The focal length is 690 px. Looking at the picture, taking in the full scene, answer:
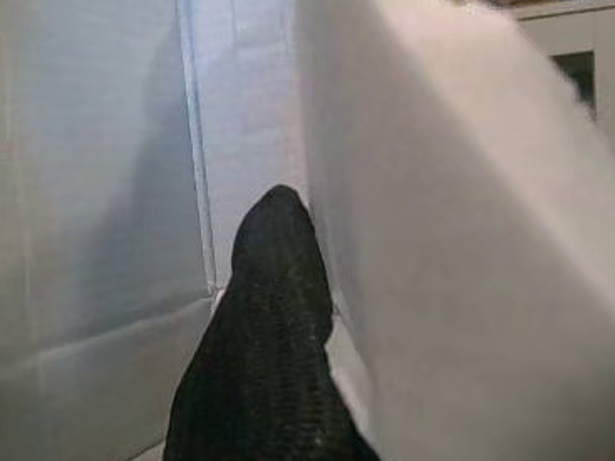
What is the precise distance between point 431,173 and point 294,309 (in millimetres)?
19

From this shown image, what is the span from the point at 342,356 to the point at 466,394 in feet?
0.039

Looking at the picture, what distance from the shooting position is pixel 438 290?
6.4 cm

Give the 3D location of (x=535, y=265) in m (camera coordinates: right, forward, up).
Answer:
(0.020, 0.061, -0.003)

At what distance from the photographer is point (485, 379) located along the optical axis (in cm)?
6.2

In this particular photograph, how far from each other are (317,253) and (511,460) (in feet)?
0.089

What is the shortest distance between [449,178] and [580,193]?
13 millimetres

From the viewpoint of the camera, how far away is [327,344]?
67 millimetres

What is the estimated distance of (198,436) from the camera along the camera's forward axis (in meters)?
0.062

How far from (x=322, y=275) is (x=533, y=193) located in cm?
2.3

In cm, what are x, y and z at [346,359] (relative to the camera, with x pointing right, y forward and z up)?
(0.4, 6.7, -1.3)

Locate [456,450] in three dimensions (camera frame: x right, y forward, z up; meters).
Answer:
(0.013, 0.063, -0.020)

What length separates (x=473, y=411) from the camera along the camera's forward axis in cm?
6.3

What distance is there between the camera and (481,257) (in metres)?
0.062

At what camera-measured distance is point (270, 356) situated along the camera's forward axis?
0.063 meters

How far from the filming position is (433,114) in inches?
2.51

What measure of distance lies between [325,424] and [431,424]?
0.035ft

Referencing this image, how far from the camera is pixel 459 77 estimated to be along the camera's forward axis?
0.212 ft
